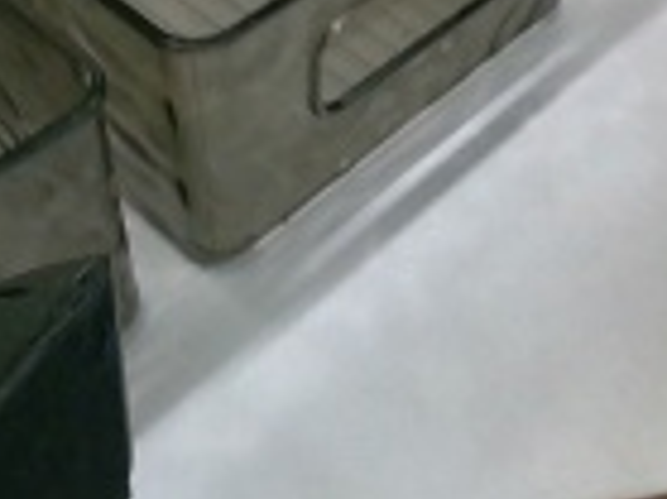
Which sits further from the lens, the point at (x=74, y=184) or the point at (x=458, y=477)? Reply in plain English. The more distant is the point at (x=458, y=477).
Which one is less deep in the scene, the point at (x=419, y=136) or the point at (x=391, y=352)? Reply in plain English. The nearer one is the point at (x=391, y=352).
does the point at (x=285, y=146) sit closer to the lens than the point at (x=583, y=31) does yes
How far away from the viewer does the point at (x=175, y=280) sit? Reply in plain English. It's 263 mm away.
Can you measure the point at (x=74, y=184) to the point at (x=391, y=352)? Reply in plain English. About 88 mm, straight-line.
